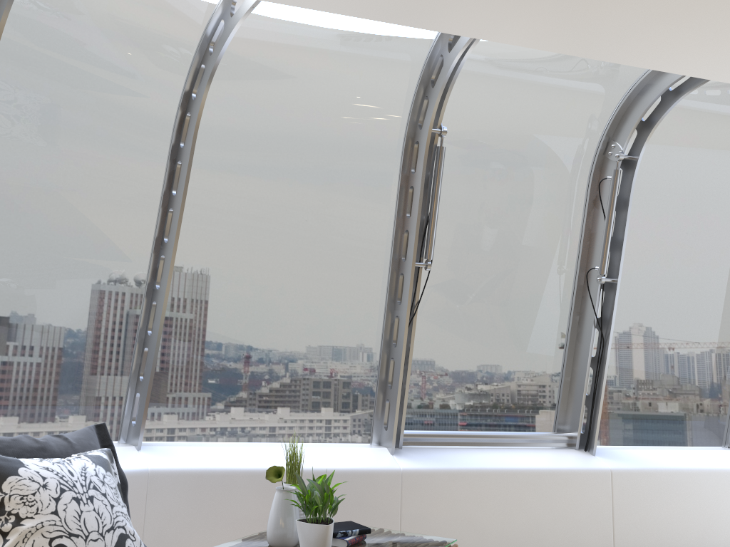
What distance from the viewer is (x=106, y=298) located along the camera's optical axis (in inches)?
152

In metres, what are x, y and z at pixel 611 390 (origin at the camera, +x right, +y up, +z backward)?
(1.94, -0.92, -4.97)

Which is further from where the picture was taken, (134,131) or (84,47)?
(134,131)

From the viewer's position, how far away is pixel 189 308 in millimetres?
4134

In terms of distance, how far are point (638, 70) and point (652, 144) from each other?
2.43 feet

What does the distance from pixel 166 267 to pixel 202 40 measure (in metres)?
1.36

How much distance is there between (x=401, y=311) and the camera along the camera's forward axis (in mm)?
4266

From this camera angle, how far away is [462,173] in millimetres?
4459

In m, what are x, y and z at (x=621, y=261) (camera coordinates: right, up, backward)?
(1.82, 0.09, -4.48)

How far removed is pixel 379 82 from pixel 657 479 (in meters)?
3.38

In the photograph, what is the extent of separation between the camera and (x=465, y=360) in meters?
4.64

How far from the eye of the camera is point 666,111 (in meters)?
4.14

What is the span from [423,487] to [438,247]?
162cm

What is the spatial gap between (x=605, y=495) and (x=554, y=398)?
78cm

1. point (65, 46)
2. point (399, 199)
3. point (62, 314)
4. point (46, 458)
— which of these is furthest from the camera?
point (399, 199)

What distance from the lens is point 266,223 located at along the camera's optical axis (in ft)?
13.7

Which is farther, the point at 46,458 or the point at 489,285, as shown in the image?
the point at 489,285

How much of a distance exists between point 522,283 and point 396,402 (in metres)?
1.32

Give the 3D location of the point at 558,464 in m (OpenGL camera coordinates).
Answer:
(1.34, -1.33, -4.39)

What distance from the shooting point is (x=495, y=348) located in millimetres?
4685

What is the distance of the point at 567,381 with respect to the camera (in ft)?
15.8

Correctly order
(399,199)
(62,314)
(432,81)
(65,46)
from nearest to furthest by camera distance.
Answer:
(65,46)
(62,314)
(432,81)
(399,199)

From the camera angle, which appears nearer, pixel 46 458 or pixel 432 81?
pixel 46 458
